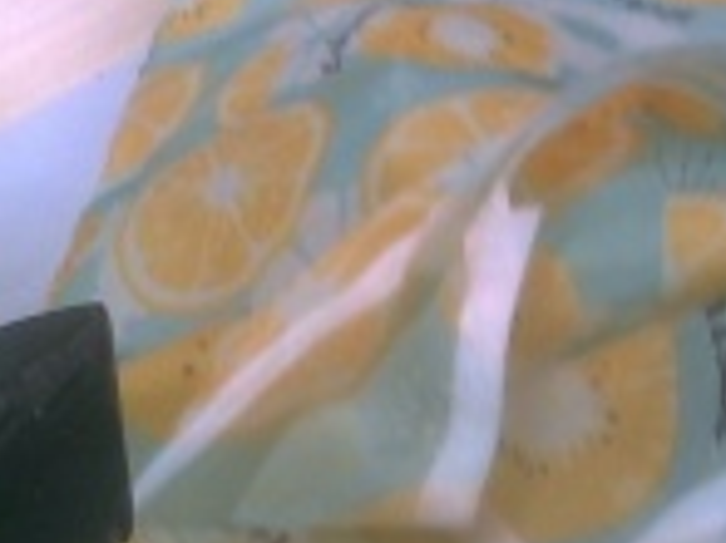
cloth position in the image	(555, 303)
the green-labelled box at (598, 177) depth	green-labelled box not found
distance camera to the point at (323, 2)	11.7 inches
